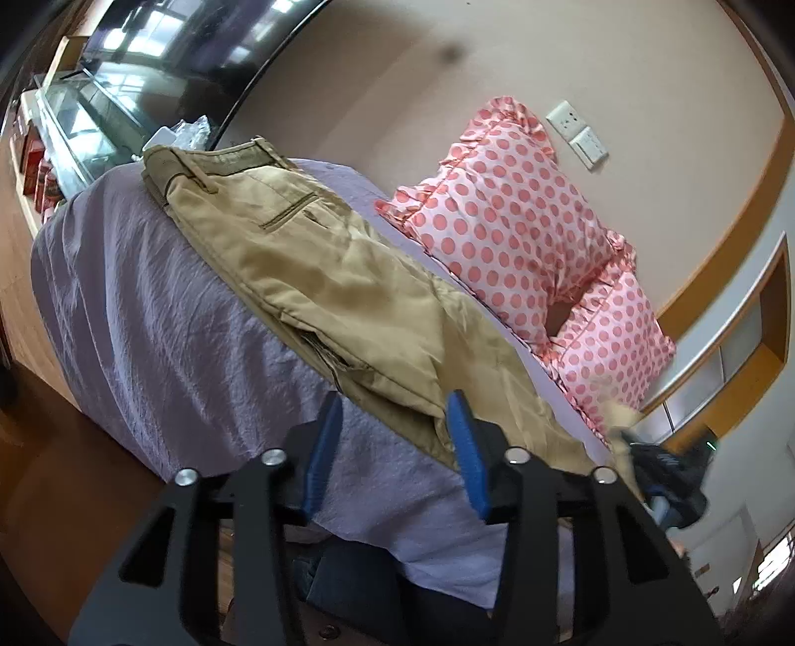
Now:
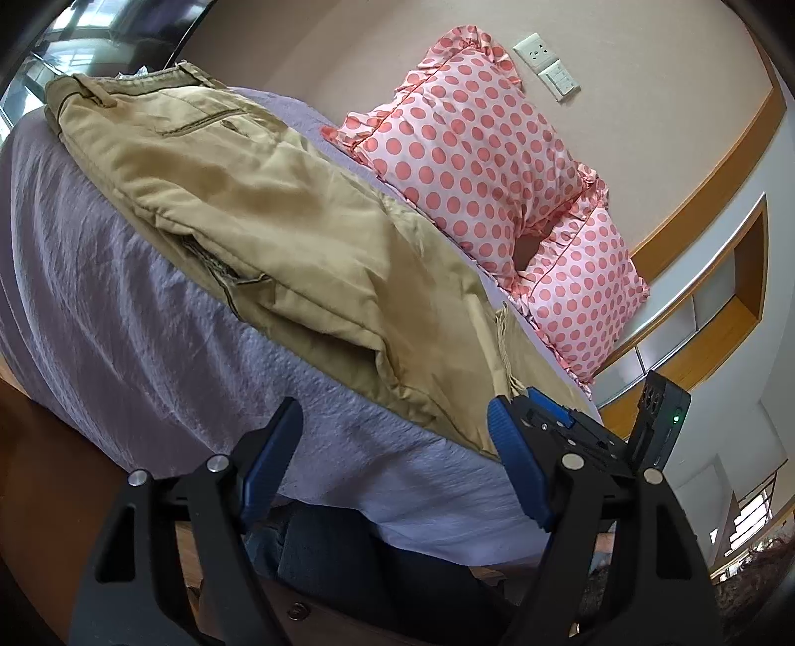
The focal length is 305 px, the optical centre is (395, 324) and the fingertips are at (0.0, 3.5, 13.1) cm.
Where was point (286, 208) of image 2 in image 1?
[366, 302]
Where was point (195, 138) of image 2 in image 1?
[289, 232]
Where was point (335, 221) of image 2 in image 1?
[401, 310]
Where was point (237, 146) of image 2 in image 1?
[321, 239]
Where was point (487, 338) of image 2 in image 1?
[516, 404]
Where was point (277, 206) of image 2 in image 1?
[360, 300]
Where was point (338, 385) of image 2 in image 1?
[404, 441]
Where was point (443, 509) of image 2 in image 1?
[470, 548]
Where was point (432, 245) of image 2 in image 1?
[473, 321]
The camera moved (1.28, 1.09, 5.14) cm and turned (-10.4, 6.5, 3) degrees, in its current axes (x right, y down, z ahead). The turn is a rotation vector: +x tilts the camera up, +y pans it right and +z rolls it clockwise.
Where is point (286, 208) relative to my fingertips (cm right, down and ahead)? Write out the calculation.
Match in image 1: (366, 302)
Lens distortion: too large to triangulate
Estimated depth: about 13.9 cm
Right of the camera: about -5.5 cm
Down from the camera: about -5.8 cm
From the fingertips = (right, down, depth) - fingertips = (-5.5, -5.8, 13.9) - (0.0, 3.5, 13.1) = (-5.5, -9.3, 0.8) cm
Would closing now pinch that exact spot? no
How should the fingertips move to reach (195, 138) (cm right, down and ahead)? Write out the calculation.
Match in image 1: (289, 232)
Lens distortion: too large to triangulate
Estimated depth: about 11.6 cm
Right of the camera: about -10.9 cm
Down from the camera: about -10.1 cm
From the fingertips = (right, down, depth) - fingertips = (-10.9, -10.1, 11.6) - (0.0, 3.5, 13.1) = (-10.9, -13.6, -1.5) cm
Would closing now pinch that exact spot? no
